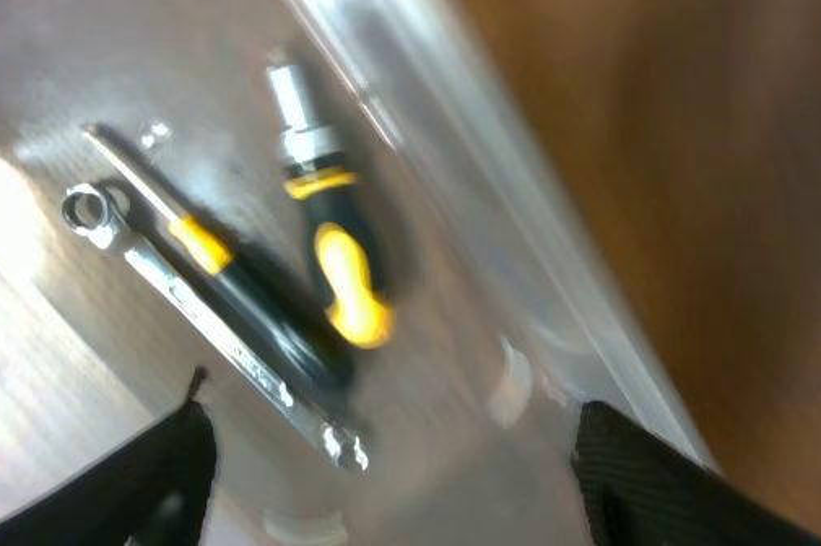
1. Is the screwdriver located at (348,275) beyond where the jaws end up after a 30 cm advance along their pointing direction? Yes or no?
No
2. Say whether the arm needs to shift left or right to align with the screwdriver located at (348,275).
For the screwdriver located at (348,275), it's left.
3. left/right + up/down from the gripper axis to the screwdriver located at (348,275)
Move the gripper 1.8 cm left and 2.6 cm down.
